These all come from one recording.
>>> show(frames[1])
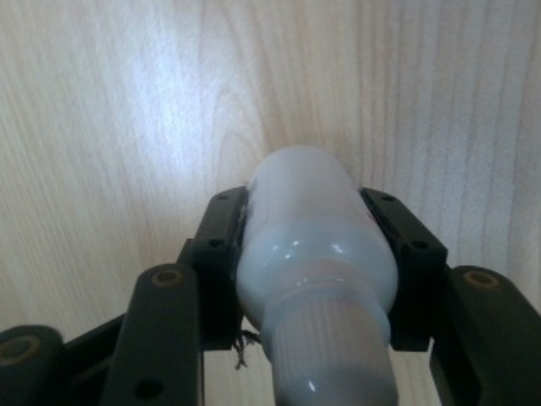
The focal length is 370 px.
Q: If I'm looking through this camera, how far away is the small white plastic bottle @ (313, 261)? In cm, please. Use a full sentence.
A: The distance from the camera to the small white plastic bottle @ (313, 261) is 6.9 cm.
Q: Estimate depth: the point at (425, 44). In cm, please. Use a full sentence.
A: The point at (425, 44) has a depth from the camera of 11.9 cm.
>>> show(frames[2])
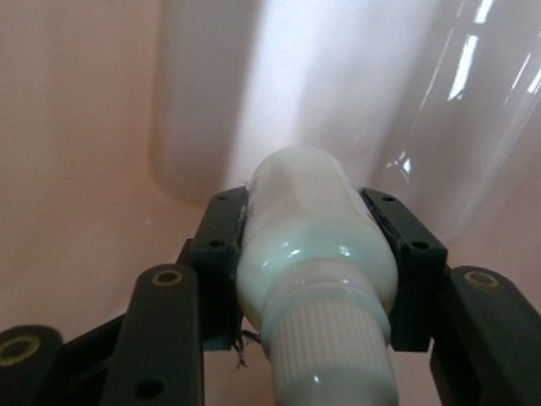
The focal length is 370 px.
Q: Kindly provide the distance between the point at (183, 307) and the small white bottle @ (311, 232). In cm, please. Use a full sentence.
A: The segment joining the point at (183, 307) and the small white bottle @ (311, 232) has a length of 2.7 cm.
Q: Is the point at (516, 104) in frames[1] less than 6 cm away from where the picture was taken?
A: No
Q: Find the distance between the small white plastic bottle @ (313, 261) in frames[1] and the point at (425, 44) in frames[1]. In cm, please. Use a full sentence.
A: The estimated distance from the point at (425, 44) in frames[1] to the small white plastic bottle @ (313, 261) in frames[1] is 9.0 cm.
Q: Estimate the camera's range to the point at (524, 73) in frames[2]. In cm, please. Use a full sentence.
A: The estimated depth of the point at (524, 73) in frames[2] from the camera is 13.4 cm.
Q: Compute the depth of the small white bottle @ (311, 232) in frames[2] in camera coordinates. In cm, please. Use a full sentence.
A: The small white bottle @ (311, 232) in frames[2] has a depth from the camera of 7.1 cm.
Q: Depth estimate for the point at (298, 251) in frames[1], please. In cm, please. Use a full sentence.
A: From where the picture was taken, the point at (298, 251) in frames[1] is about 7.0 cm away.
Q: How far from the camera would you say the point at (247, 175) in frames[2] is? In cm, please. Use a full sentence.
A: The point at (247, 175) in frames[2] sits 15.9 cm from the camera.
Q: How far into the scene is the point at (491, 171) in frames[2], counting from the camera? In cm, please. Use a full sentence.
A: The camera is separated from the point at (491, 171) in frames[2] by 15.3 cm.
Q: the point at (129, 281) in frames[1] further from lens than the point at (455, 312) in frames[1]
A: Yes
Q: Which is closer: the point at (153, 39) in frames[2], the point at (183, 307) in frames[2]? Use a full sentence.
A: Between the point at (153, 39) in frames[2] and the point at (183, 307) in frames[2], the lens is nearest to the point at (183, 307) in frames[2].
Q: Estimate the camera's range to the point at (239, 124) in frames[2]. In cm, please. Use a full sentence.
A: The distance between the lens and the point at (239, 124) in frames[2] is 14.9 cm.
